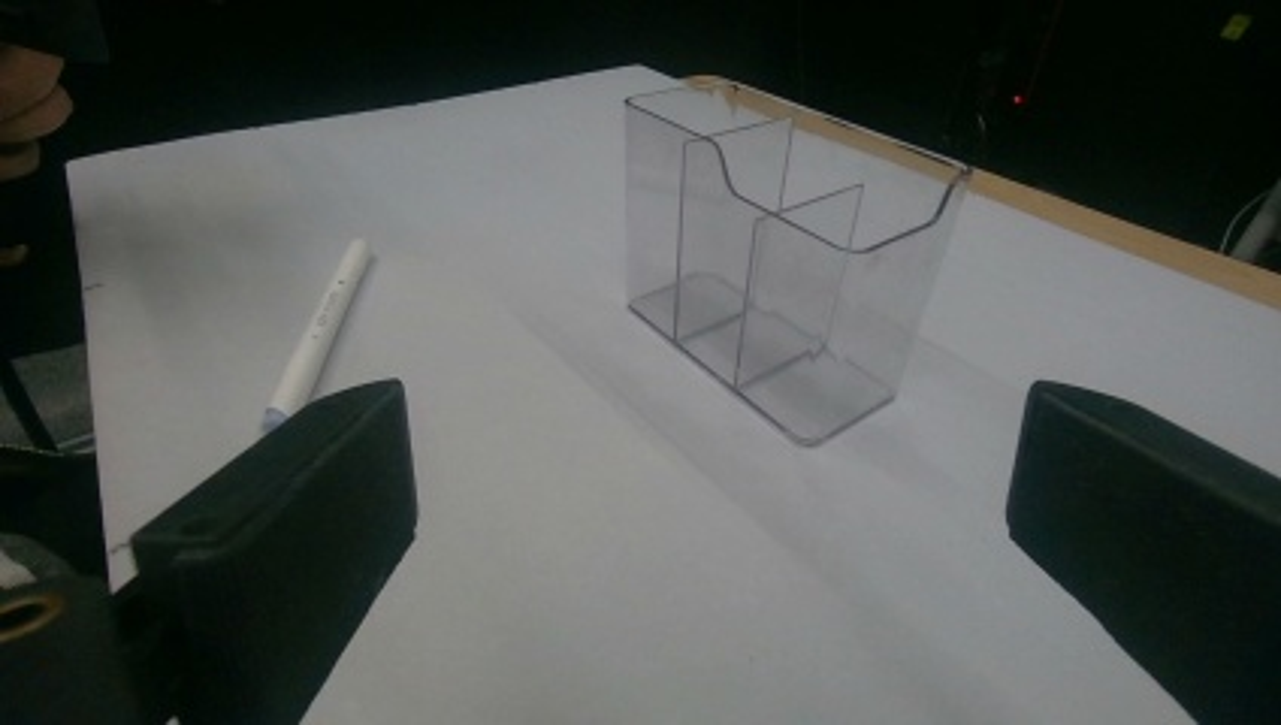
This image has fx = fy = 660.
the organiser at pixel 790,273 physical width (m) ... 0.131
